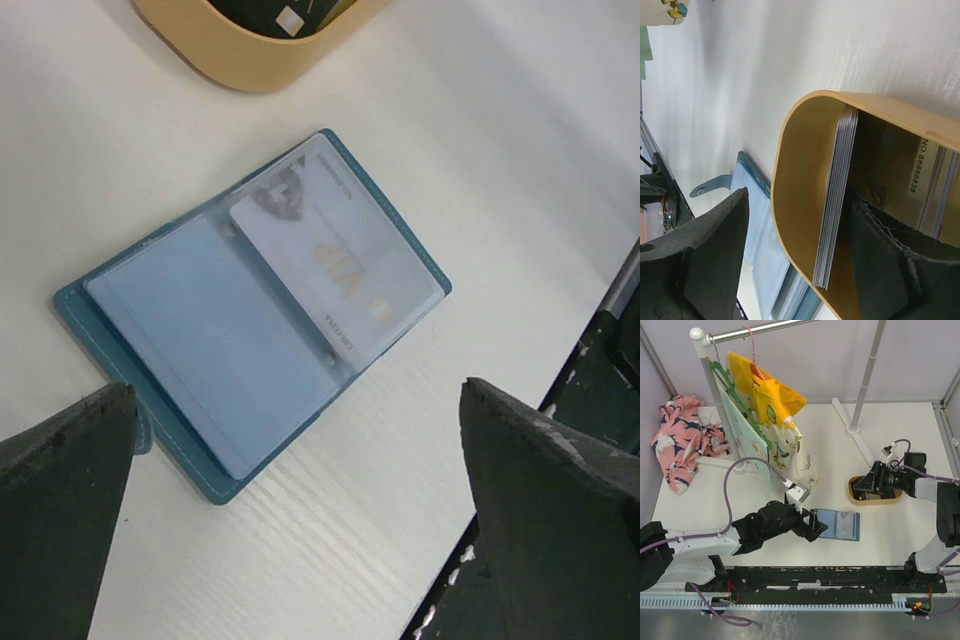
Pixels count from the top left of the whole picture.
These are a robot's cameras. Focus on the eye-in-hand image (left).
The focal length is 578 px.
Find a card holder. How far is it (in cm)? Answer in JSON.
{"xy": [256, 314], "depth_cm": 24.2}
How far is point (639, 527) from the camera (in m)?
0.07
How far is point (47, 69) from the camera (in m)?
0.24
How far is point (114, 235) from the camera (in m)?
0.24
